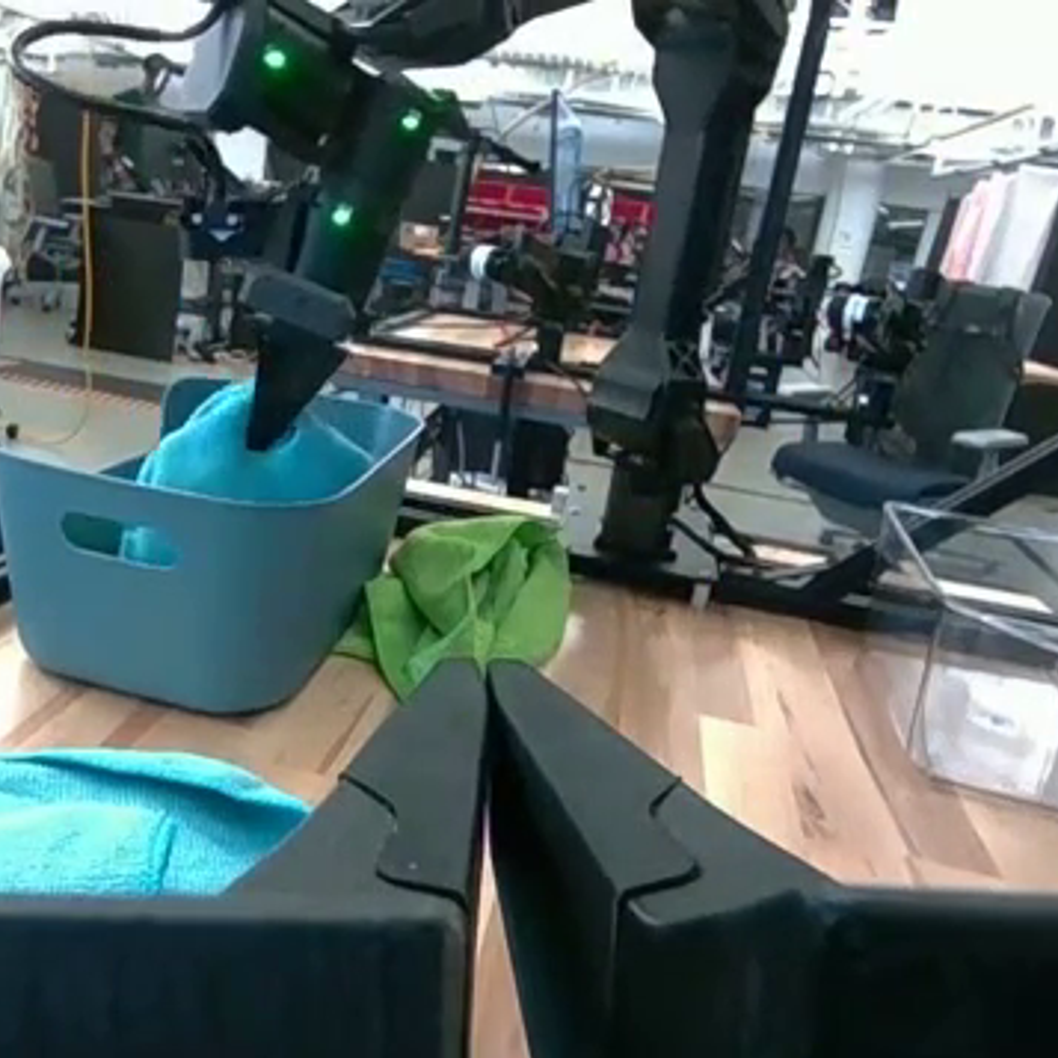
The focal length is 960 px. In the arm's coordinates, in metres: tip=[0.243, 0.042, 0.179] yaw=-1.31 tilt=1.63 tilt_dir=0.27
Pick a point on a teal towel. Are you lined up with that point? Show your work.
Teal towel: at (105, 819)
Going straight down, the gripper lands: below the picture
Error right in the picture ≈ -0.074 m
Error up in the picture ≈ 0.107 m
Picture right, in the arm's axes = (cos(yaw), sin(yaw)) = (cos(-1.31), sin(-1.31)) = (0.258, -0.966)
Picture up, in the arm's axes = (-sin(yaw), cos(yaw)) = (0.966, 0.258)
Move = error right × picture right + error up × picture up = -0.074 × (0.258, -0.966) + 0.107 × (0.966, 0.258) = (0.084, 0.099) m
New position = tip + move = (0.243, 0.042) + (0.084, 0.099) = (0.327, 0.141) m
Length of the move = √(0.084² + 0.099²) = 0.130 m
Lined up (within 0.02 m)? 0.130 ≥ 0.02, so no
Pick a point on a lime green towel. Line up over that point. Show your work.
Lime green towel: at (466, 603)
Going straight down, the gripper lands: below the picture
Error right in the picture ≈ 0.039 m
Error up in the picture ≈ 0.412 m
Picture right, in the arm's axes = (cos(yaw), sin(yaw)) = (cos(-1.31), sin(-1.31)) = (0.258, -0.966)
Picture up, in the arm's axes = (-sin(yaw), cos(yaw)) = (0.966, 0.258)
Move = error right × picture right + error up × picture up = 0.039 × (0.258, -0.966) + 0.412 × (0.966, 0.258) = (0.408, 0.069) m
New position = tip + move = (0.243, 0.042) + (0.408, 0.069) = (0.651, 0.111) m
Length of the move = √(0.408² + 0.069²) = 0.414 m
Already lined up (within 0.02 m)? 0.414 ≥ 0.02, so no
